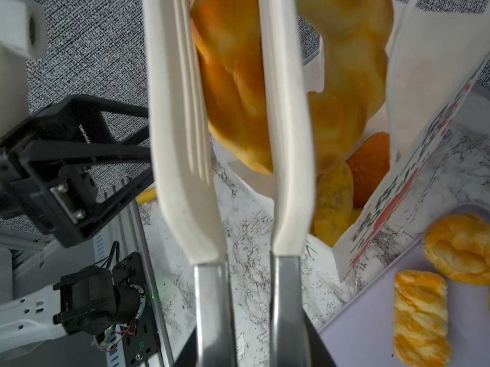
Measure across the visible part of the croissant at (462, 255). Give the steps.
Actual span ≈ 8.5 cm
Edges: (452, 279), (479, 217)
Span in pixels = √((479 - 452)² + (279 - 217)²) = 68 px
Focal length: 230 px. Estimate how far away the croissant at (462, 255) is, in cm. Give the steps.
Depth = focal length × actual span / span in pixels = 230 × 8.5 / 68 = 28.8 cm
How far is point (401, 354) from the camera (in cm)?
28.7
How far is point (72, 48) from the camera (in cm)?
41.5
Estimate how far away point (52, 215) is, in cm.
15.0
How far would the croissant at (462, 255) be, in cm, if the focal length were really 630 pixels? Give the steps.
Depth = focal length × actual span / span in pixels = 630 × 8.5 / 68 = 78.8 cm
